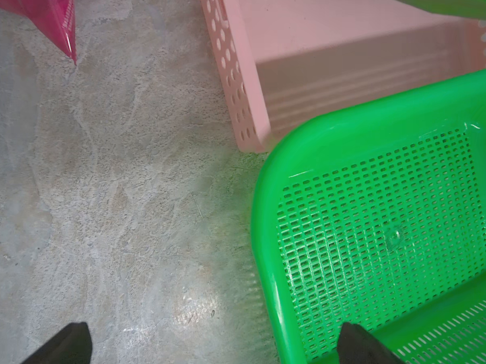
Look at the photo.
How far sideways must you move the gripper to be aligned with the pink basket @ (x=318, y=46)? Answer: Right: 10.2 centimetres.
How far sideways must you move the gripper to be aligned with the green basket @ (x=431, y=209)? Answer: Right: 24.0 centimetres.
Going 40 centimetres along the direction the fingers point: short of the green basket @ (x=431, y=209) still? Yes or no? Answer: No.
